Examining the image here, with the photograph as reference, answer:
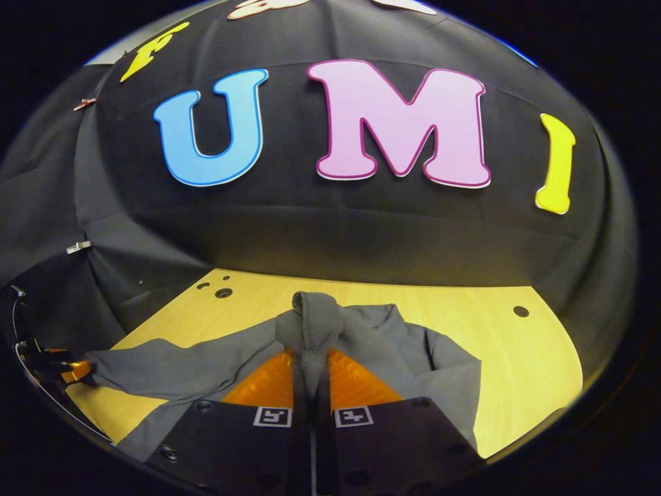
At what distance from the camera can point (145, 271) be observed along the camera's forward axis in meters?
0.575

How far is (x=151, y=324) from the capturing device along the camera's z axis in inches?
15.94

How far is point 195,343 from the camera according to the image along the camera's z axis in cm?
36.9

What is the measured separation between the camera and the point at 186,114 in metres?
0.344

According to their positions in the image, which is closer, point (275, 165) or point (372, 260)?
point (275, 165)

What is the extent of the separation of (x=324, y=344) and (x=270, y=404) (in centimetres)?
6.7

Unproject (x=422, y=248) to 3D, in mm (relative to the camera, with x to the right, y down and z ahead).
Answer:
(220, 0, 498)

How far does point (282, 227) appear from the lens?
511mm

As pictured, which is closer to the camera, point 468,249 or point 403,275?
point 468,249

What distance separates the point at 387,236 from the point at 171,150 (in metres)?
0.582

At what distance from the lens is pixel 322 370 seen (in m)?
0.105

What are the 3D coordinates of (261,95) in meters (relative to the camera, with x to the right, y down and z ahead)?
(-0.124, -0.349, 0.328)

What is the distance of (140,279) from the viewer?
0.560 m

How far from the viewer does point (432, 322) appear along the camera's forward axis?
1.420 feet

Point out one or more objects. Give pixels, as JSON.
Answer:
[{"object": "table", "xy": [531, 357]}]

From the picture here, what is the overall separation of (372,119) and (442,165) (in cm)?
16.6

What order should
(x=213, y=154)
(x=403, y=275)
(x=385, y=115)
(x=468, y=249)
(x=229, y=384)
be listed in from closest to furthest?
(x=229, y=384) → (x=385, y=115) → (x=213, y=154) → (x=468, y=249) → (x=403, y=275)

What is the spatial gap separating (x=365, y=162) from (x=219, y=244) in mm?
464
